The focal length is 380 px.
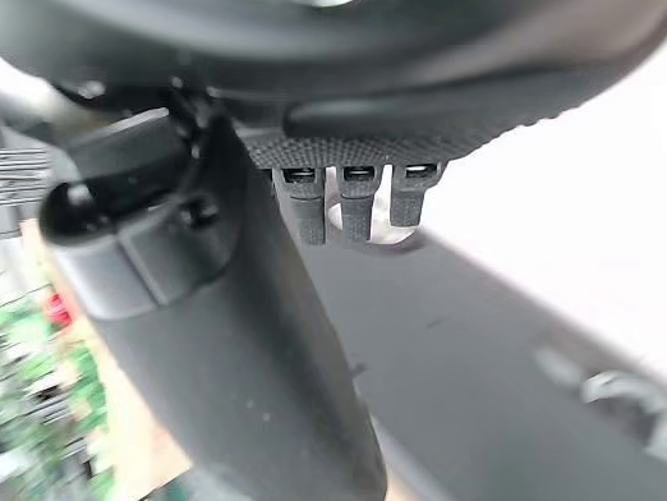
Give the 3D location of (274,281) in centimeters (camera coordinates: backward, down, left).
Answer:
(-6.0, 0.5, 1.0)

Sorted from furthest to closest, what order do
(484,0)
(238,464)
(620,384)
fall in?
(620,384), (238,464), (484,0)

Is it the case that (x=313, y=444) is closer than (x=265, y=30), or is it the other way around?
(x=265, y=30)

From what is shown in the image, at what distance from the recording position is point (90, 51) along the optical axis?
45mm

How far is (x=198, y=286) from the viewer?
0.05 meters

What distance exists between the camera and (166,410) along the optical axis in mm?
60

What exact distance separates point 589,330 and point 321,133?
0.65 metres

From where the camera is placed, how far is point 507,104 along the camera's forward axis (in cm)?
5.7

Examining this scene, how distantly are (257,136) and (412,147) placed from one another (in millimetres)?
30

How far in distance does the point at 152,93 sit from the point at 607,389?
1.949ft

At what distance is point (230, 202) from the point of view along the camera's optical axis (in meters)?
0.05

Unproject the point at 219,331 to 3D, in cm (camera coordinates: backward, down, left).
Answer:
(-5.5, 1.2, 1.7)

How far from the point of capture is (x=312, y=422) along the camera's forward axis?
0.07 metres

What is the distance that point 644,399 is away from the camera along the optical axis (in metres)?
0.48

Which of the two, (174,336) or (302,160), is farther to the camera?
(302,160)

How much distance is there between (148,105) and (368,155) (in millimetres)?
45

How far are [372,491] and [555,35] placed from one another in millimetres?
88

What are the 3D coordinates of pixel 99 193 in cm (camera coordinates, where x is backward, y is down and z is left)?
(-5.2, -0.8, 3.2)

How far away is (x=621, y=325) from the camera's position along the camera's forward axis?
55.0cm

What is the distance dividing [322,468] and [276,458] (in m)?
0.01

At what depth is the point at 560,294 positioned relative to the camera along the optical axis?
59.9 cm

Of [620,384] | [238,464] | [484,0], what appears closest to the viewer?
[484,0]

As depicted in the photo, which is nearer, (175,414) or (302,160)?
(175,414)
